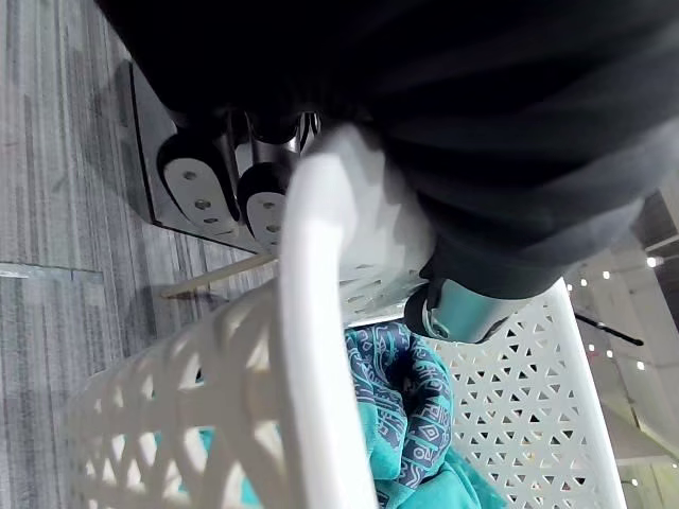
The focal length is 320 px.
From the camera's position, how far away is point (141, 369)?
0.093 meters

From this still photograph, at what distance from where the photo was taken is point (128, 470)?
97mm

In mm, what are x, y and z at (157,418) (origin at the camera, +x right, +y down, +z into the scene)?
(-51, 41, 87)

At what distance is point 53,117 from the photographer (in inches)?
26.17

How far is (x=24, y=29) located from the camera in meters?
0.655

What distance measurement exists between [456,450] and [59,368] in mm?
667

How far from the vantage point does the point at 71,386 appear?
566 millimetres

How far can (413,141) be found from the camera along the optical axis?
0.060 m

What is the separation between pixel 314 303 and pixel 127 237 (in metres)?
0.841

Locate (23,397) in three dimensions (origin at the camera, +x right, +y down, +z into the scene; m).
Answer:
(-0.516, 0.210, 0.505)

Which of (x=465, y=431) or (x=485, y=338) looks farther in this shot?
(x=465, y=431)

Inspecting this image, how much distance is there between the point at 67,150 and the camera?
2.202ft

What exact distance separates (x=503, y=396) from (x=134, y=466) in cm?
21.8

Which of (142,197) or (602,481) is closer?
(602,481)

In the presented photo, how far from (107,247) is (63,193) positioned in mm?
129

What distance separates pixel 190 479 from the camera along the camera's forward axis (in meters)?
0.075

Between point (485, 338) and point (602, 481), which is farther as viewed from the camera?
point (602, 481)

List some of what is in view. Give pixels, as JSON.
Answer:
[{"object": "blue patterned cloth", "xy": [410, 391]}]
